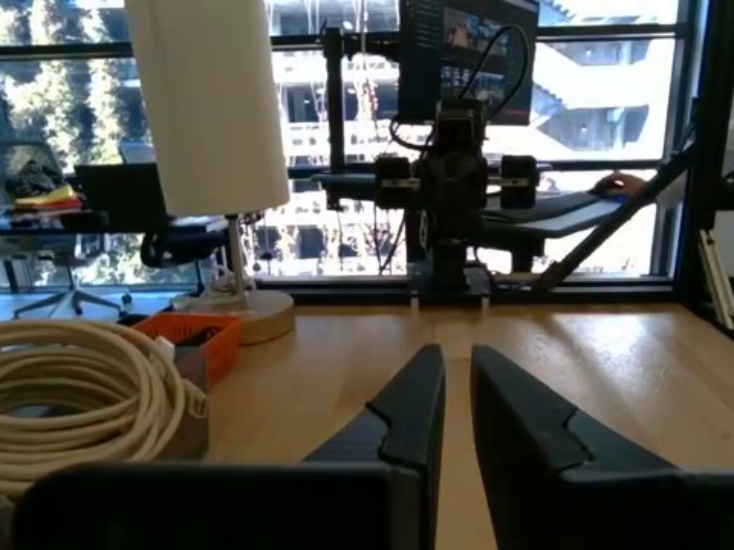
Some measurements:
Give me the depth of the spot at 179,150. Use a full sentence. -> From the viewpoint of this photo, the spot at 179,150 is 58.5 cm away.
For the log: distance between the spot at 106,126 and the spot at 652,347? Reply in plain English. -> Straight-line distance, the spot at 106,126 to the spot at 652,347: 375.9 cm.
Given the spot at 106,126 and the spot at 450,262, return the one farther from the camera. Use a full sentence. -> Comparing the spot at 106,126 with the spot at 450,262, the object at greater depth is the spot at 106,126.
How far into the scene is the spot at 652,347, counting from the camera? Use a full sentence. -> From the viewpoint of this photo, the spot at 652,347 is 57.2 cm away.
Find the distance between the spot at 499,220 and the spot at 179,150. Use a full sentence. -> The distance from the spot at 499,220 to the spot at 179,150 is 65.5 cm.
